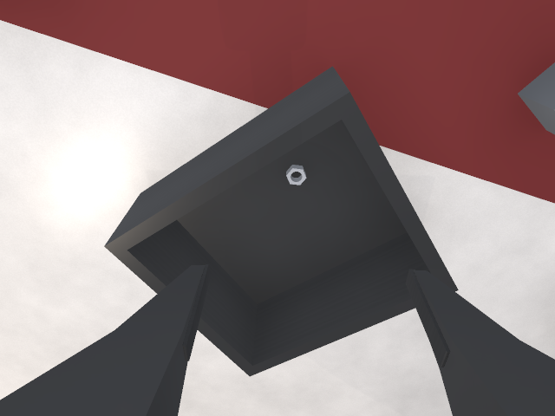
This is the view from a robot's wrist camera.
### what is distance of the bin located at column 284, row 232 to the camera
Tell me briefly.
0.225 m from the camera.

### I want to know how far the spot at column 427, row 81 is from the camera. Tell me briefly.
Approximately 0.181 m.

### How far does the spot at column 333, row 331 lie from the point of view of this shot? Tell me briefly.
Somewhere near 0.199 m.

